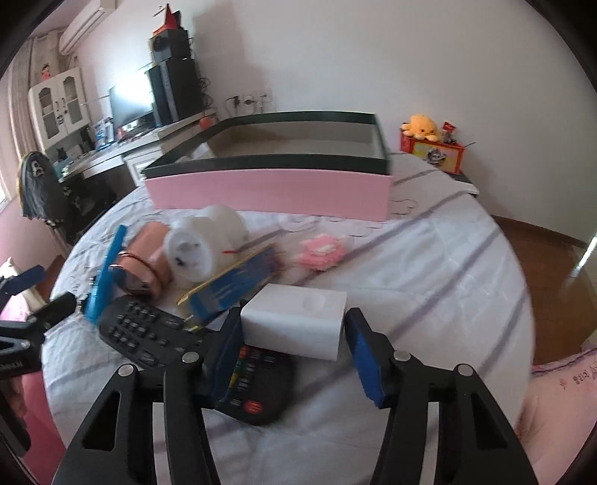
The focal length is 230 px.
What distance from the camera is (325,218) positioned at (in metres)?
0.206

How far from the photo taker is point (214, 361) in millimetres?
73

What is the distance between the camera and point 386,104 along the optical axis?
0.977 metres

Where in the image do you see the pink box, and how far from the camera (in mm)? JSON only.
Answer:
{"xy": [268, 187], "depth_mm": 204}

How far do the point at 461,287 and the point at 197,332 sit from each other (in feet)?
0.585

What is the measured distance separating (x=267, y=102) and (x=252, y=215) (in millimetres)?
1226

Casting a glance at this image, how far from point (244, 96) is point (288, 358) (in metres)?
1.423

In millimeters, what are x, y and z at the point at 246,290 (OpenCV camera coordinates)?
(-29, 21, 137)

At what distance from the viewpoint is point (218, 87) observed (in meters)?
1.066

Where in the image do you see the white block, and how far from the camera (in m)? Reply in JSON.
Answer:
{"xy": [294, 321], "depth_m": 0.101}

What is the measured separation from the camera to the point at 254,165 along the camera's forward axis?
0.193 metres

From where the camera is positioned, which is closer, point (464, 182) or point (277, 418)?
point (277, 418)

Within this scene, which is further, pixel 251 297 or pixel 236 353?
pixel 251 297

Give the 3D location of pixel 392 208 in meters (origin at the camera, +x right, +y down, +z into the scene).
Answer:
(0.096, -0.046, 0.208)

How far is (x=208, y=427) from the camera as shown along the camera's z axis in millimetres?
87

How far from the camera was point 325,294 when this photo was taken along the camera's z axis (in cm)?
11.8

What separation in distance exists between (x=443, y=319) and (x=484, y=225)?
13.9 cm

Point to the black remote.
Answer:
(194,347)

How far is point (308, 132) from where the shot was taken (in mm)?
366
